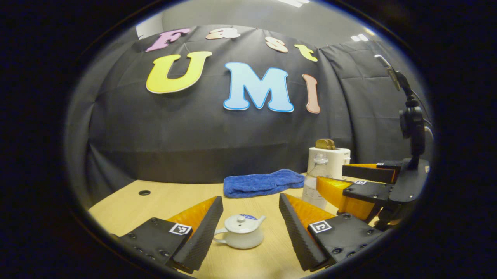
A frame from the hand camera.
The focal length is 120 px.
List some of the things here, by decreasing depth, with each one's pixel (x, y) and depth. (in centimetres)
- orange letter I: [312, 106], 67.1 cm
- blue letter M: [243, 77], 55.9 cm
- blue towel: [253, 185], 46.7 cm
- yellow letter U: [157, 82], 42.5 cm
- clear plastic bottle: [310, 195], 20.3 cm
- white teapot: [243, 231], 15.7 cm

